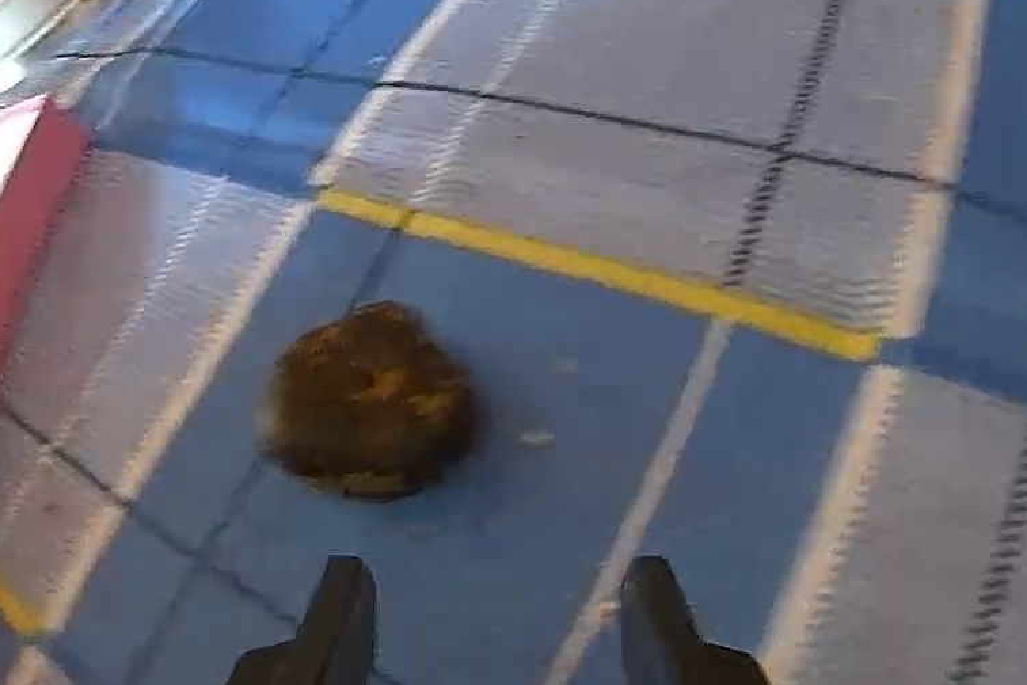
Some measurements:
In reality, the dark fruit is 1.8 inches wide.
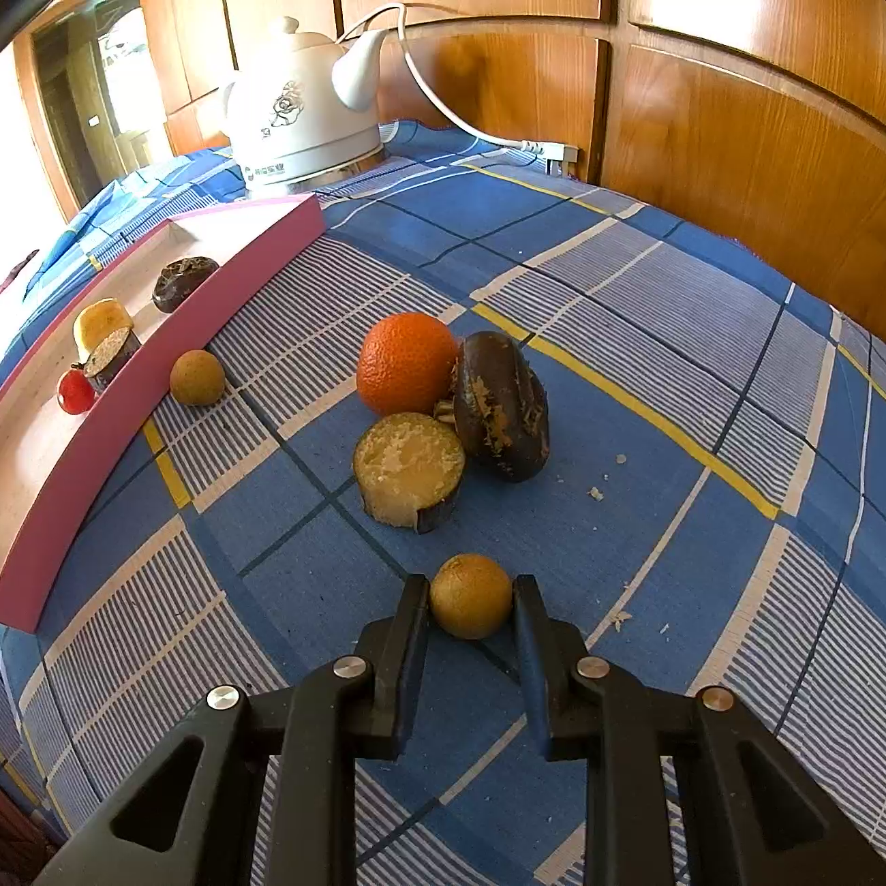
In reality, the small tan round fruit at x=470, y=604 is 0.9 inches wide.
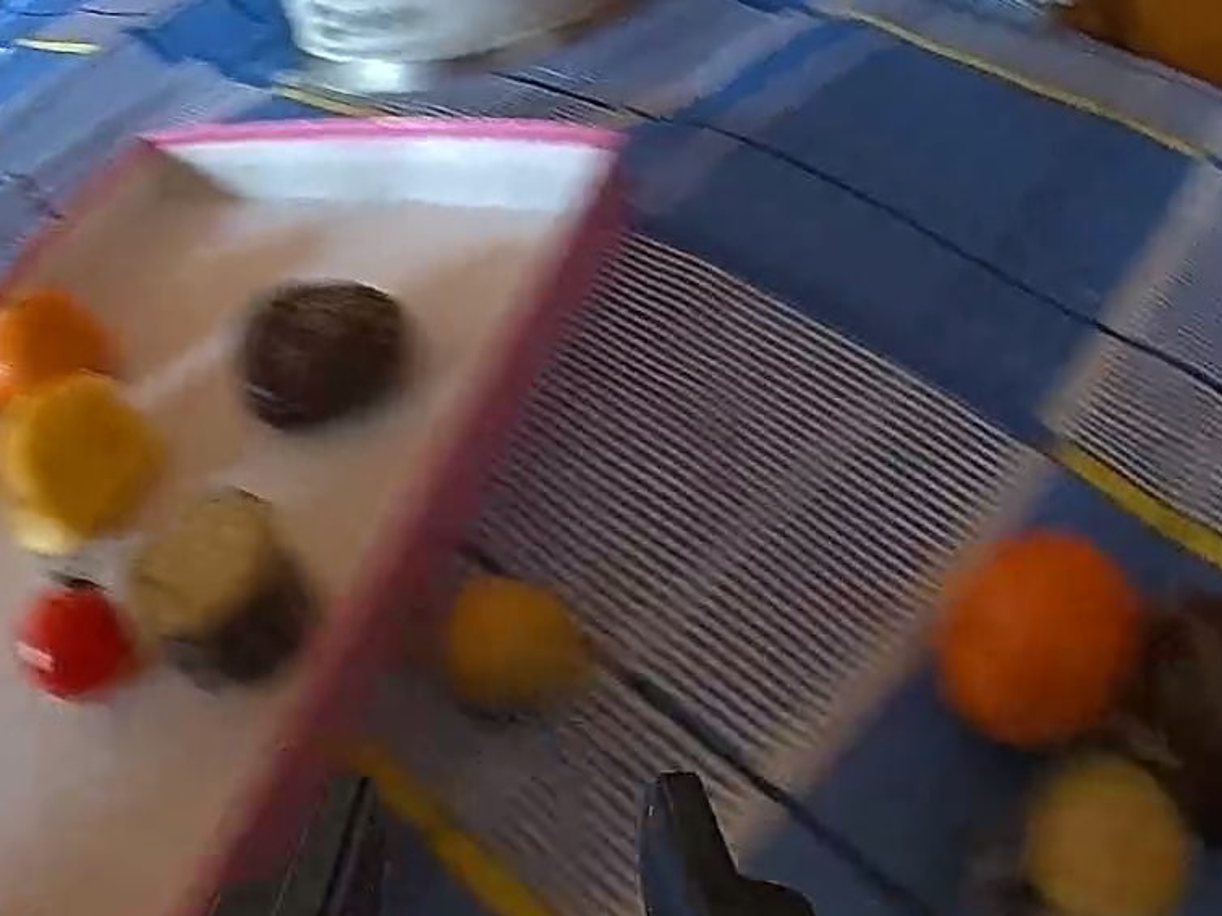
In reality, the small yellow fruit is 1.1 inches wide.
